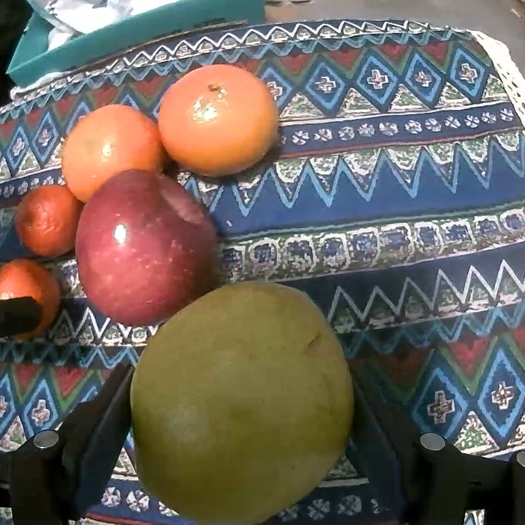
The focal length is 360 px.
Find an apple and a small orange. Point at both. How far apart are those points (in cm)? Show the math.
Apple: at (145, 246), depth ≈ 13.7 cm
Small orange: at (114, 140), depth ≈ 17.3 cm
Difference across the image ≈ 6.9 cm
Depth difference = 17.3 - 13.7 = 3.6 cm
Total distance = √(difference across the image² + depth difference²) = √(6.9² + 3.6²) = 7.8 cm
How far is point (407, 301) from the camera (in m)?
0.160
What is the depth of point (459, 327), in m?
0.148
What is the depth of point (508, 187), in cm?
15.5
